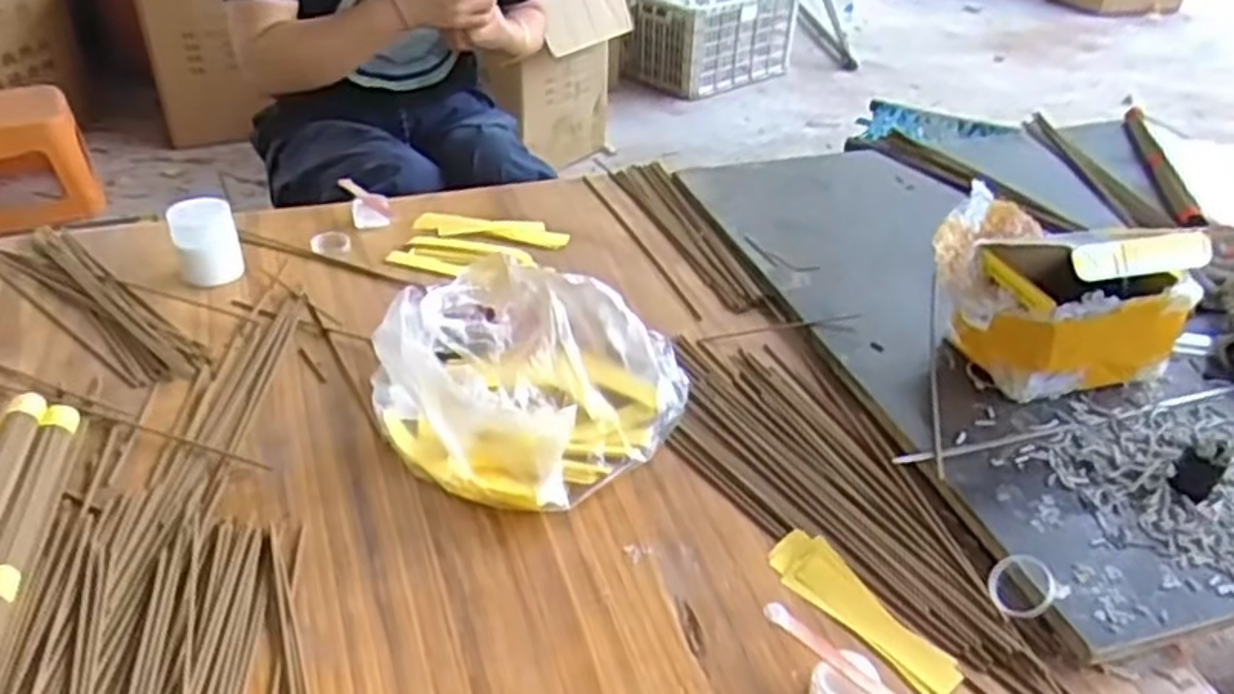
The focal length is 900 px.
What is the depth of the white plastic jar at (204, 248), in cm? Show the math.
Edge pixels: (194, 198), (217, 286)
Actual size ≈ 8.7 cm
Size in the image = √((217 − 194)² + (286 − 198)²) = 91 px
Distance = focal length × actual size / size in the image = 900 × 8.7 / 91 = 86.0 cm
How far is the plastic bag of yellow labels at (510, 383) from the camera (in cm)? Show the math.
Edge pixels: (370, 383), (689, 383)
Actual size ≈ 24.0 cm
Size in the image = 689 − 370 = 319 px
Distance = focal length × actual size / size in the image = 900 × 24.0 / 319 = 67.7 cm
